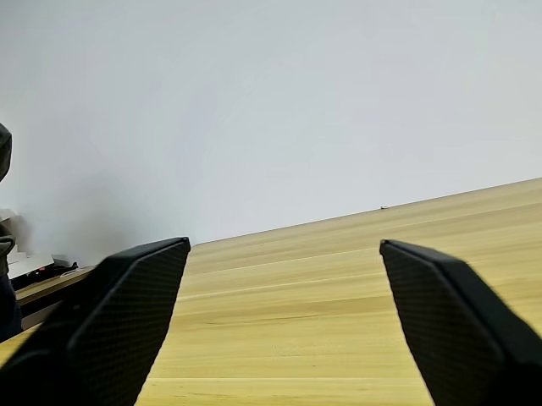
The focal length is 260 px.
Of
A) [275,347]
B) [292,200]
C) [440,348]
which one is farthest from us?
[292,200]

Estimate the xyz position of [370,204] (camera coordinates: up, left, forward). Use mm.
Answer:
(45, -268, 720)

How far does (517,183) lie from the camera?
0.641 m

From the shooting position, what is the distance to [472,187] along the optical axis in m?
0.656

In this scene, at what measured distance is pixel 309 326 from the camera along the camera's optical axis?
283 millimetres

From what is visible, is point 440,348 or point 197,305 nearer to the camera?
point 440,348

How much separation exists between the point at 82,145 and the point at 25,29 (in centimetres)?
40.9

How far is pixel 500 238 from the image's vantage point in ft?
1.232

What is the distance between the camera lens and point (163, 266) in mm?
79

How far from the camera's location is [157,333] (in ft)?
0.249

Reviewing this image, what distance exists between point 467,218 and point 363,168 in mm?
278

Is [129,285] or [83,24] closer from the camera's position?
[129,285]

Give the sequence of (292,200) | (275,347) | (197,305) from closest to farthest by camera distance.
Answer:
1. (275,347)
2. (197,305)
3. (292,200)

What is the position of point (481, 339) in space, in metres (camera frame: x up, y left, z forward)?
(-0.023, -0.039, 0.048)

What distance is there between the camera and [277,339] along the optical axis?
0.272 metres

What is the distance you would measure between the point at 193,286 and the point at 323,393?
348 mm

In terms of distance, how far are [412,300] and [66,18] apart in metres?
1.170

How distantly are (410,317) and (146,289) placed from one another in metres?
0.076

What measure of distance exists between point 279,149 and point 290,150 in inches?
1.36

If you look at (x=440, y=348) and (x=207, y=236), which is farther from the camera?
(x=207, y=236)

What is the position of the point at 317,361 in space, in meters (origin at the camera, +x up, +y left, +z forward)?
(-0.127, -0.038, 0.230)

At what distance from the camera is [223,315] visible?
34.7 cm

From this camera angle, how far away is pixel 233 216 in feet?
2.656
